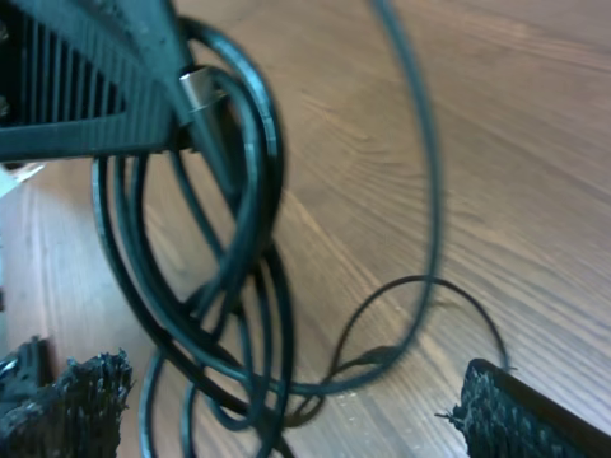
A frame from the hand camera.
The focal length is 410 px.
What distance separates pixel column 457, row 108 from the camera? Tell me briefly.
Answer: The distance between the lens and pixel column 457, row 108 is 49.8 centimeters.
At what distance from the camera does pixel column 318, row 353 appear? Tell me briefly.
Answer: Pixel column 318, row 353 sits 39.4 centimeters from the camera.
Give the depth of pixel column 187, row 143 relative to the camera. Tell me briefly.
Answer: In this image, the depth of pixel column 187, row 143 is roughly 10.6 centimeters.
